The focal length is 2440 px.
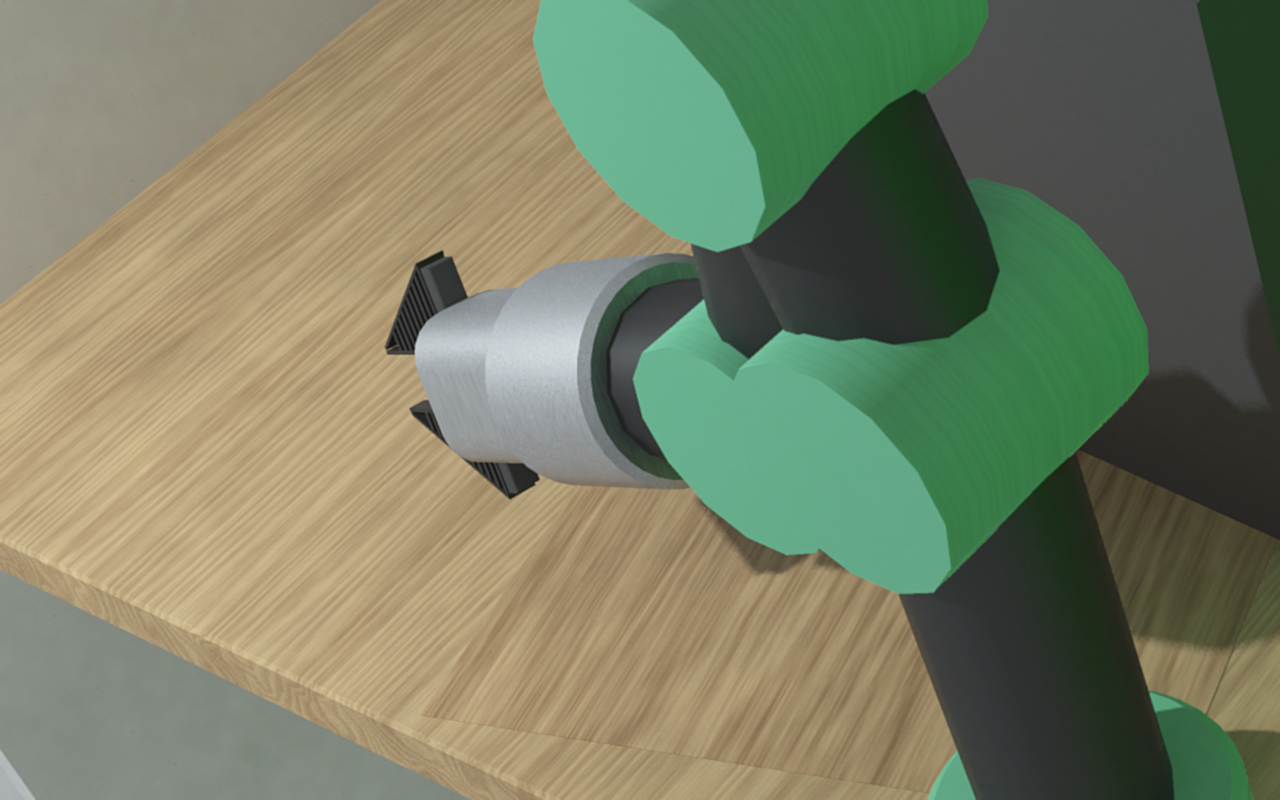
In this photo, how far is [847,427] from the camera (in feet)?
1.958

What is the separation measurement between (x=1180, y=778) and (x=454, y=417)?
27.4cm

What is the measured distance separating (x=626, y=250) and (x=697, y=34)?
1.894 ft

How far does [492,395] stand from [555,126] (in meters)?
0.465

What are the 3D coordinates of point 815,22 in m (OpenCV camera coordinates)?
(0.040, -0.085, 0.553)

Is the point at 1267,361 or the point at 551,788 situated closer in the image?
the point at 1267,361

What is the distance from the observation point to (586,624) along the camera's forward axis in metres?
0.921

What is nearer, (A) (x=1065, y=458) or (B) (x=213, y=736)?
(A) (x=1065, y=458)

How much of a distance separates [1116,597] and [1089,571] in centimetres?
2.6

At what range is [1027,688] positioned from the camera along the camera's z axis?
0.661 metres

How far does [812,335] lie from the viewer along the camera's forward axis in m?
0.607

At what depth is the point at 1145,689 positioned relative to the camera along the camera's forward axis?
698 millimetres

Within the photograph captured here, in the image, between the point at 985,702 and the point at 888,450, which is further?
the point at 985,702

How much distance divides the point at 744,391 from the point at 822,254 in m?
0.052

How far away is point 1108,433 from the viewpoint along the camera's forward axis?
2.884 ft

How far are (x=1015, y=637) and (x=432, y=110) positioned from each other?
0.709 m

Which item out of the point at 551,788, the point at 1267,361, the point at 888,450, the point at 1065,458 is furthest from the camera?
the point at 551,788

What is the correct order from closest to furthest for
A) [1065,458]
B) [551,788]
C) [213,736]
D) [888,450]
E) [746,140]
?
1. [746,140]
2. [888,450]
3. [1065,458]
4. [551,788]
5. [213,736]

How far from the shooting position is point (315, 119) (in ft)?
4.364

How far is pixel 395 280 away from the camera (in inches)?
45.97

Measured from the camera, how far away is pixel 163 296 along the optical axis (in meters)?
1.233

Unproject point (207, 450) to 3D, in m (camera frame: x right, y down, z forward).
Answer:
(-0.196, 0.023, 1.106)

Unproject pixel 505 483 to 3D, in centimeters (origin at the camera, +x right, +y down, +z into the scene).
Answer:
(-4.8, 3.0, 87.4)
